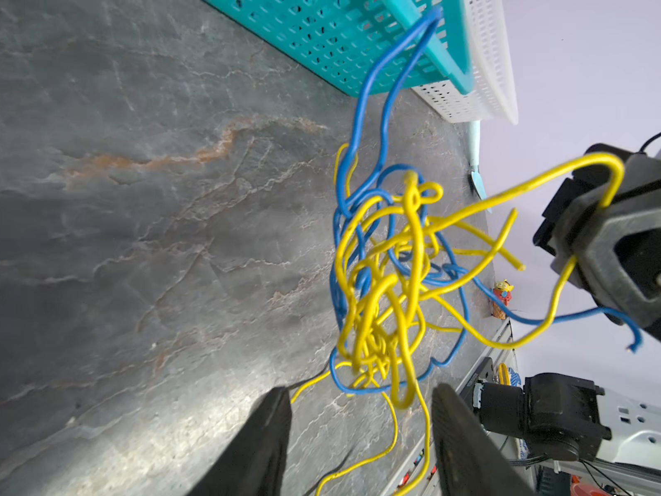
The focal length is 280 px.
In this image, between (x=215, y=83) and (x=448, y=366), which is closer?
(x=215, y=83)

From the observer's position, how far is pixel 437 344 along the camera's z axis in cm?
35.0

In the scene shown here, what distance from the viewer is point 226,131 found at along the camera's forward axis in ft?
0.585

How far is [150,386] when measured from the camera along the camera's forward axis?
13.7 cm

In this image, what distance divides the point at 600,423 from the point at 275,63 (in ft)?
1.585

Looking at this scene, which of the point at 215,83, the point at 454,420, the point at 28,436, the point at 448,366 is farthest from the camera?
the point at 448,366

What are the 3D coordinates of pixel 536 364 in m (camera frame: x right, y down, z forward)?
(0.496, 0.261, 0.628)

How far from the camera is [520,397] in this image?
36.6cm

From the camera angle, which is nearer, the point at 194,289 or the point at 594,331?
the point at 194,289

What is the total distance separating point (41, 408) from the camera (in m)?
0.114

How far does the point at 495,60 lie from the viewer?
1.451 ft

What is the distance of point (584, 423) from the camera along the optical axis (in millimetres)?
298

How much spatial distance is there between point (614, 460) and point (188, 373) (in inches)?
17.36

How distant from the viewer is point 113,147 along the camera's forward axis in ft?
0.454

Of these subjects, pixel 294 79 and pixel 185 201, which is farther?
pixel 294 79

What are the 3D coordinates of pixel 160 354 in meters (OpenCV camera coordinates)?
(-0.080, 0.047, 0.141)

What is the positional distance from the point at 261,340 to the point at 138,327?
0.212 feet

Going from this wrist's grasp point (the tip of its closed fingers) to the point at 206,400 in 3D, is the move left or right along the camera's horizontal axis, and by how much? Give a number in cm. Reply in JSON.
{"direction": "left", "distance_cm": 7.2}

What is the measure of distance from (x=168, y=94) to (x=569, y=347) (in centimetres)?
80.2

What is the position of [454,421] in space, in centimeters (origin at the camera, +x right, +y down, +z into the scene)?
(3.1, 4.0, 6.7)

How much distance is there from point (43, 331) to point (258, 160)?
0.128 metres

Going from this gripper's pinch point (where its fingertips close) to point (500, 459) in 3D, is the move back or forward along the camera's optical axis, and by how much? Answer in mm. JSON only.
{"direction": "back", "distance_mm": 39}

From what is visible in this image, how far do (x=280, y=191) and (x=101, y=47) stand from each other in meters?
0.107

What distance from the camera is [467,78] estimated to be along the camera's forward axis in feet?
0.696

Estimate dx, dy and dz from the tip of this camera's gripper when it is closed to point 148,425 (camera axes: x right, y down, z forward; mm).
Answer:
(-90, 25, 41)

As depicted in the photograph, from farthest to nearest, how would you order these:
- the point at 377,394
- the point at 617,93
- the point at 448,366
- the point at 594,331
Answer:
1. the point at 594,331
2. the point at 617,93
3. the point at 448,366
4. the point at 377,394

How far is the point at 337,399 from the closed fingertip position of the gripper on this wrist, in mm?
136
